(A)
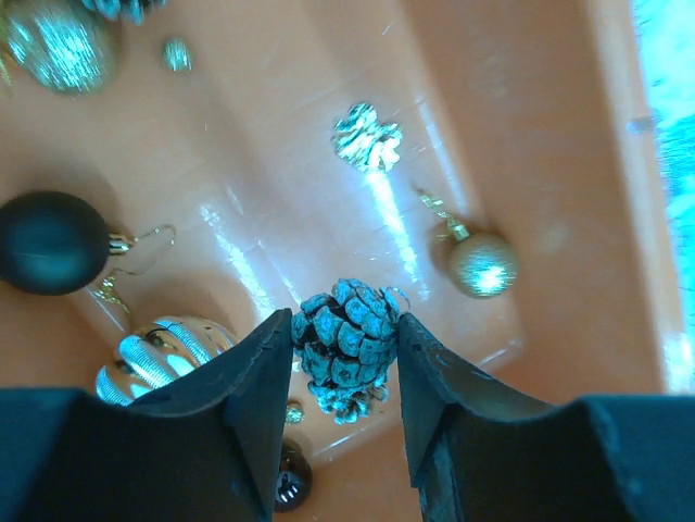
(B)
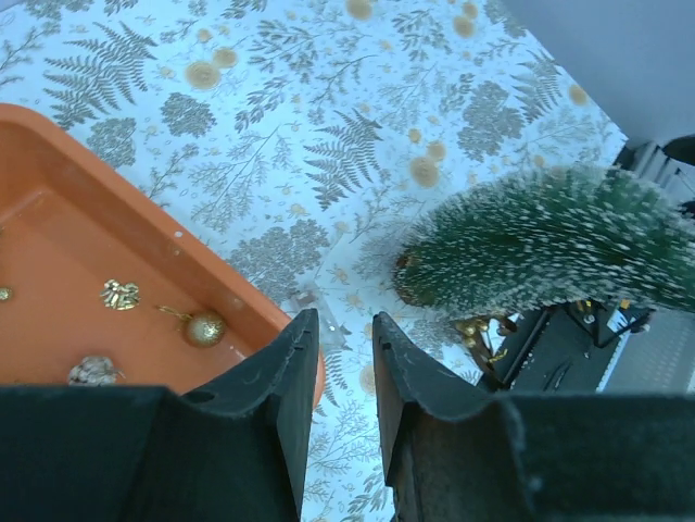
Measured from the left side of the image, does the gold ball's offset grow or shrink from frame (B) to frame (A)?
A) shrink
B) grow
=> B) grow
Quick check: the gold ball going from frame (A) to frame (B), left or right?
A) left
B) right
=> A) left
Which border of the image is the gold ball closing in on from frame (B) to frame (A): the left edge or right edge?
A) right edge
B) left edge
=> A) right edge
